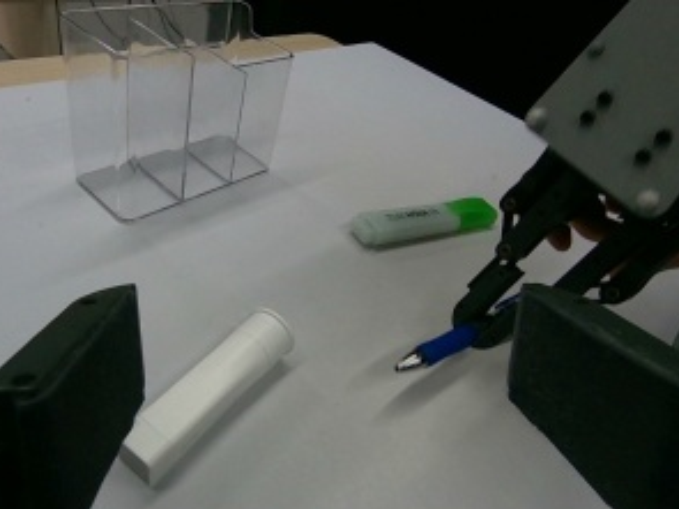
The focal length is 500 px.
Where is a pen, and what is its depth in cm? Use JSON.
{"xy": [438, 346], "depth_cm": 24.0}
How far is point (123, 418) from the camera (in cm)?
8.7
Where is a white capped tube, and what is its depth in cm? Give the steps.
Pixel: (210, 390)
Edges: (129, 466), (280, 317)
Size in the image = √((280 − 129)² + (466 − 317)²) = 212 px
Actual size ≈ 9.0 cm
Distance = focal length × actual size / size in the image = 500 × 9.0 / 212 = 21.2 cm
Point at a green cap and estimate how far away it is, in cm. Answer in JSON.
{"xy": [470, 215], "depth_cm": 36.1}
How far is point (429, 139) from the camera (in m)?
0.474
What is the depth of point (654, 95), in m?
0.167
